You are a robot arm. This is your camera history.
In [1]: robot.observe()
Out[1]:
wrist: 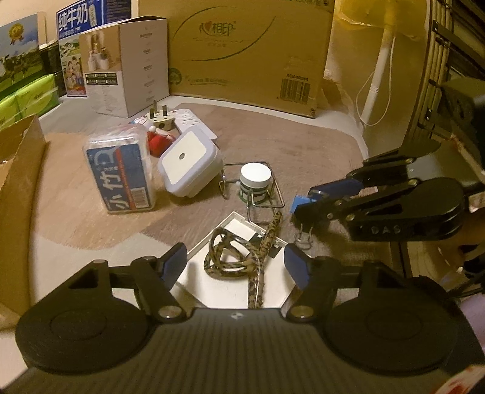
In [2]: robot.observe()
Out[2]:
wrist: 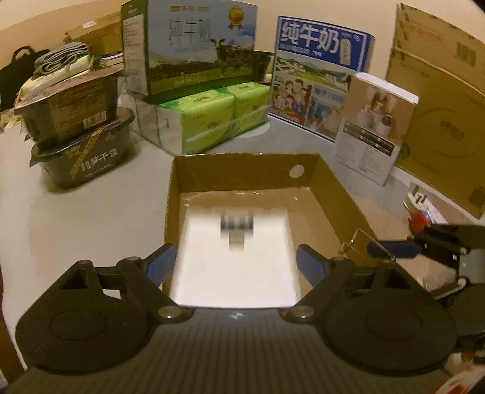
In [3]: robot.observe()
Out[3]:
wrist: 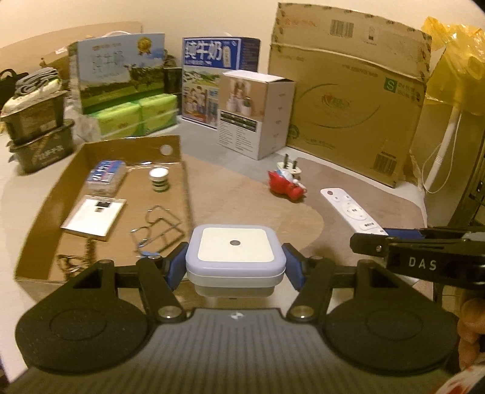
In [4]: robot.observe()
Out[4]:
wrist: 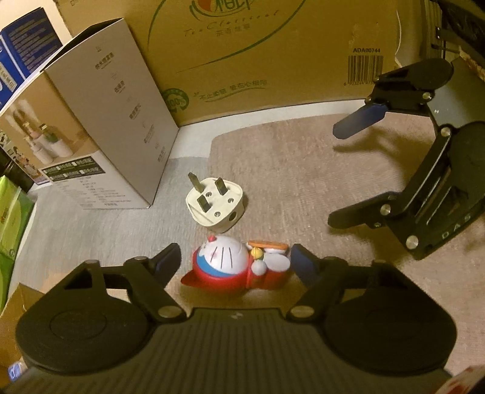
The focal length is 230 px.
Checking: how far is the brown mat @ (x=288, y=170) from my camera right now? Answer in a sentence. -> From where the picture was taken, the brown mat @ (x=288, y=170) is about 222mm away.
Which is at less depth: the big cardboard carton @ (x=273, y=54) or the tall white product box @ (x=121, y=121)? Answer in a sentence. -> Between the big cardboard carton @ (x=273, y=54) and the tall white product box @ (x=121, y=121), the one closer to the camera is the tall white product box.
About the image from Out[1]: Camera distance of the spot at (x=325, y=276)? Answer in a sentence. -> The estimated depth of the spot at (x=325, y=276) from the camera is 81mm.
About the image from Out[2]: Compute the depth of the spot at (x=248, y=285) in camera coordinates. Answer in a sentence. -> Along the camera's viewing axis, the spot at (x=248, y=285) is 221mm out.
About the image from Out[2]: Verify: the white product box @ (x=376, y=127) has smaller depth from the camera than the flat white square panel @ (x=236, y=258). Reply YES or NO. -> NO.
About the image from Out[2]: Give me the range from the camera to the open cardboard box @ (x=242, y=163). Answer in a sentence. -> As far as I can tell, the open cardboard box @ (x=242, y=163) is 308mm from the camera.
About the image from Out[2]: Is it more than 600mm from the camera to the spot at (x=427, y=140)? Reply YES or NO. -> NO.
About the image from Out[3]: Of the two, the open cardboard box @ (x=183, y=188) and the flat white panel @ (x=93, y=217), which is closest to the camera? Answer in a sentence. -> Out of the open cardboard box @ (x=183, y=188) and the flat white panel @ (x=93, y=217), closest to the camera is the flat white panel.
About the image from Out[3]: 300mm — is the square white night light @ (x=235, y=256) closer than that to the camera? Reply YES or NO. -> YES.
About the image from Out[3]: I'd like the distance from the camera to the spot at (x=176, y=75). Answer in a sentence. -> The spot at (x=176, y=75) sits 661mm from the camera.
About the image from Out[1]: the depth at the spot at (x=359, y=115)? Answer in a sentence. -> The range from the camera to the spot at (x=359, y=115) is 791mm.
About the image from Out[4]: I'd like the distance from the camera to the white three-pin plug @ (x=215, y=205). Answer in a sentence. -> The white three-pin plug @ (x=215, y=205) sits 195mm from the camera.
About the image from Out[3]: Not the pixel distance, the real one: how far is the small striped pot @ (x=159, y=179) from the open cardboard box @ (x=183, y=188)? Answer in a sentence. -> A string stretched from the small striped pot @ (x=159, y=179) to the open cardboard box @ (x=183, y=188) would measure 47mm.
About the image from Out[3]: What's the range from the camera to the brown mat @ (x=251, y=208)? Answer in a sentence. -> The brown mat @ (x=251, y=208) lies at roughly 373mm from the camera.
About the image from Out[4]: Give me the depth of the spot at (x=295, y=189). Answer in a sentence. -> The camera is separated from the spot at (x=295, y=189) by 208mm.
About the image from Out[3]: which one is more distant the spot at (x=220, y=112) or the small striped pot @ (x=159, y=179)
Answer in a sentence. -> Seen from the camera, of the spot at (x=220, y=112) and the small striped pot @ (x=159, y=179) the further one is the spot at (x=220, y=112).
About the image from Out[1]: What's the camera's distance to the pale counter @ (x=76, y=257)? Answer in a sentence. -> Looking through the camera, the pale counter @ (x=76, y=257) is about 164mm away.
